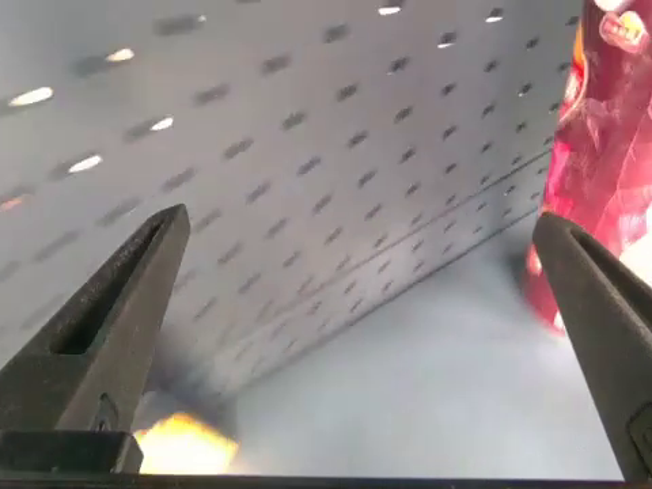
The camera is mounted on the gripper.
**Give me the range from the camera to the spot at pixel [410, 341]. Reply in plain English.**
I'd say 27.2 centimetres.

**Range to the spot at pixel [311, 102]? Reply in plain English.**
15.6 centimetres or so.

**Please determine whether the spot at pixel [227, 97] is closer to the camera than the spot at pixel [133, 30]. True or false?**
false

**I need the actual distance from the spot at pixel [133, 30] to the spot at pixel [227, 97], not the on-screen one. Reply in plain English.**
I'd say 3.2 centimetres.

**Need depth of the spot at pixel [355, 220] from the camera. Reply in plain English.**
It's roughly 21.0 centimetres from the lens.

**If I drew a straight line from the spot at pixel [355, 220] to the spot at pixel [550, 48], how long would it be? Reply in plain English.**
Around 12.2 centimetres.

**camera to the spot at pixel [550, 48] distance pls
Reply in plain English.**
About 20.8 centimetres.

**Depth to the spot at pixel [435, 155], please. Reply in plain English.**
It's about 21.1 centimetres away.

